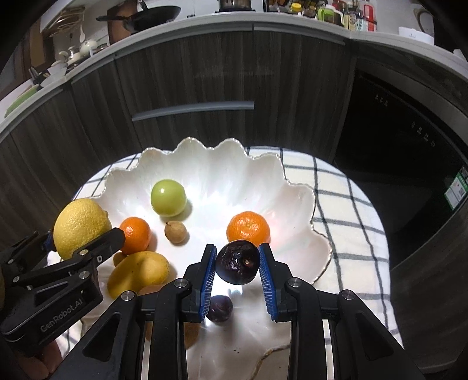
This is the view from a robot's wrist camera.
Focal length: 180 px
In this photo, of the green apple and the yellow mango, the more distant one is the green apple.
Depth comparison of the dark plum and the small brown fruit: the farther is the small brown fruit.
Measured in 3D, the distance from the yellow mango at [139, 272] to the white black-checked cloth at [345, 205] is twenty-eight centimetres.
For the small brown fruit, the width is three centimetres.
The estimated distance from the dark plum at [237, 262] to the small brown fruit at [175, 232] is eleven centimetres.
